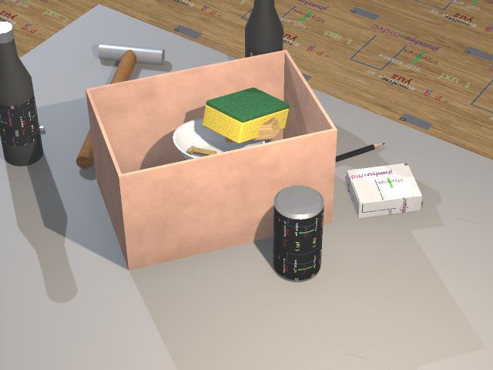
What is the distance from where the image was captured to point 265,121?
1.598 meters

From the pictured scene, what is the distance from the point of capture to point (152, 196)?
59.13 inches

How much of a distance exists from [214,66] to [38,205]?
0.328 m

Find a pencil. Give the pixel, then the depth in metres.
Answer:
(357, 152), 1.752 metres

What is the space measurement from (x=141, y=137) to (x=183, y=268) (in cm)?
22.6

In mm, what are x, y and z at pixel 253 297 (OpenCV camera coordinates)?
(9, 150, 1535)

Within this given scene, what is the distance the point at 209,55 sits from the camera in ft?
6.435

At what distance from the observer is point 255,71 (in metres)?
1.676

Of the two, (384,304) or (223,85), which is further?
(223,85)

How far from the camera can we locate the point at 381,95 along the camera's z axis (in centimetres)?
310.4

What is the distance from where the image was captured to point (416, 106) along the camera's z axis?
3.064 meters

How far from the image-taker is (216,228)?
5.172 ft

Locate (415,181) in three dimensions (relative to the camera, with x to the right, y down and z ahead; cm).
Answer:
(24.6, -0.5, 166.5)

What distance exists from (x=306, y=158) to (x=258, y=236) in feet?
0.466

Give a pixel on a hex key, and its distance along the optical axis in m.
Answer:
(200, 151), 1.601 m

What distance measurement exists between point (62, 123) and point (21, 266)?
0.320 metres

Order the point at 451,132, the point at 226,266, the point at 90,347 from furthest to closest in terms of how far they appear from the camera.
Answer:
1. the point at 451,132
2. the point at 226,266
3. the point at 90,347

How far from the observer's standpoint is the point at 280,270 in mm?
1552

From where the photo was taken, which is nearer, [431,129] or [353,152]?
[353,152]
